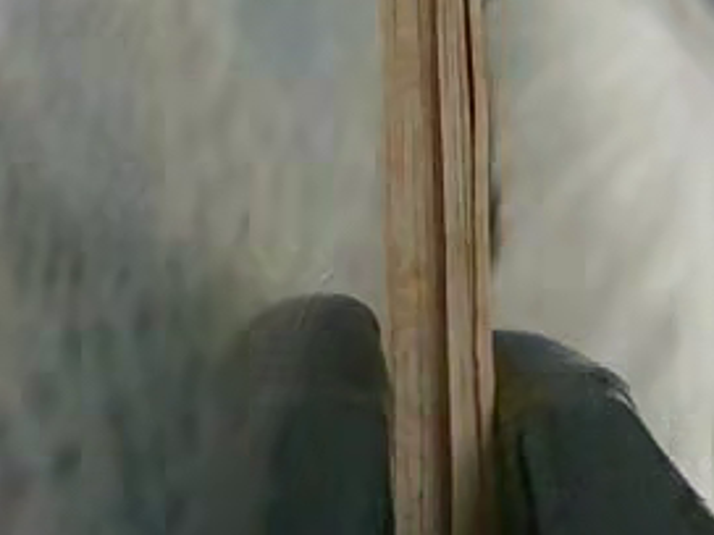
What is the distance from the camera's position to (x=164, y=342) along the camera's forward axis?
0.806 ft

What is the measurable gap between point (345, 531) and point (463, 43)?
0.192 feet

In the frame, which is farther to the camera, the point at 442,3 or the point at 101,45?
the point at 101,45

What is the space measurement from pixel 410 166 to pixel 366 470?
0.120 ft

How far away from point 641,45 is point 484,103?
474 millimetres

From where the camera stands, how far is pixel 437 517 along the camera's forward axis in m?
0.078

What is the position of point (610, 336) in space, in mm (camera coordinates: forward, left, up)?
(435, -103, -28)

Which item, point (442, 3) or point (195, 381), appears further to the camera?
point (195, 381)

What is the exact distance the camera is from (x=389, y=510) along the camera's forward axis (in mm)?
68

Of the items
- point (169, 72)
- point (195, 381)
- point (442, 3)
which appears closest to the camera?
point (442, 3)

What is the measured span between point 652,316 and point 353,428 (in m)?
0.374

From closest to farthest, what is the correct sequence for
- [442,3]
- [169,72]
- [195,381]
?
[442,3], [195,381], [169,72]

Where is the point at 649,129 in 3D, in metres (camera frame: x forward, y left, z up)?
(0.500, -0.136, 0.064)

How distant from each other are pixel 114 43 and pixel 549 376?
0.217 m

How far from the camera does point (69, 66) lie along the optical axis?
25.1cm

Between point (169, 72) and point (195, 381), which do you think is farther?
point (169, 72)

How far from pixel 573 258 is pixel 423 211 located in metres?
0.398

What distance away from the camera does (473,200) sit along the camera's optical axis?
0.095m

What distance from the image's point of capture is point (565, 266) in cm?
48.3

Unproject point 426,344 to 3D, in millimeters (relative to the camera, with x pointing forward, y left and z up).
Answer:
(85, -6, -6)

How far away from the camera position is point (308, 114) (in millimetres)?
373

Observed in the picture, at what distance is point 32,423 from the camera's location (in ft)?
0.655

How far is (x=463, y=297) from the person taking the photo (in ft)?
0.285
